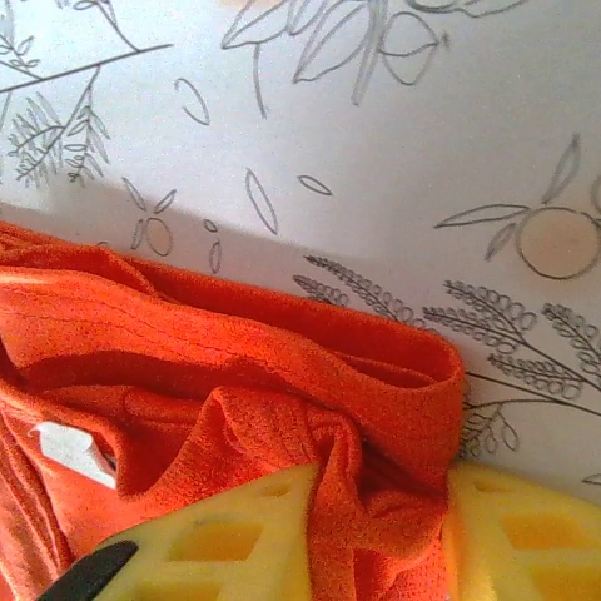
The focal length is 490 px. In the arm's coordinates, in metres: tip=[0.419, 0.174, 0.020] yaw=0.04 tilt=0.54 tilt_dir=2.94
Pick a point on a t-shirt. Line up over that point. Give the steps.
T-shirt: at (385, 501)
Where the gripper would land: (381, 486)
Gap right in the picture ≈ 0.004 m
Gap up in the picture ≈ 0.005 m (as if seen from straight overhead; perspective puts the point's pixel below the landing spot)
Picture right, in the arm's axes = (cos(yaw), sin(yaw)) = (cos(0.04), sin(0.04)) = (0.999, 0.040)
Picture up, in the arm's axes = (-sin(yaw), cos(yaw)) = (-0.040, 0.999)
Move = gap right × picture right + gap up × picture up = 0.004 × (0.999, 0.040) + 0.005 × (-0.040, 0.999) = (0.004, 0.005) m
Goal = tip + move = (0.419, 0.174) + (0.004, 0.005) = (0.423, 0.179) m
Distance to move = √(0.004² + 0.005²) = 0.006 m
Lined up already (within 0.02 m)? 0.006 < 0.02, so yes
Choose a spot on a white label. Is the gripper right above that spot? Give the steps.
White label: at (78, 451)
Where the gripper would land: (381, 486)
Gap right in the picture ≈ -0.069 m
Gap up in the picture ≈ -0.003 m
Picture right, in the arm's axes = (cos(yaw), sin(yaw)) = (cos(0.04), sin(0.04)) = (0.999, 0.040)
Picture up, in the arm's axes = (-sin(yaw), cos(yaw)) = (-0.040, 0.999)
Move = gap right × picture right + gap up × picture up = -0.069 × (0.999, 0.040) + (-0.003) × (-0.040, 0.999) = (-0.069, -0.006) m
Goal = tip + move = (0.419, 0.174) + (-0.069, -0.006) = (0.350, 0.168) m
Distance to move = √((-0.069)² + (-0.006)²) = 0.069 m
Lined up (within 0.02 m)? 0.069 ≥ 0.02, so no
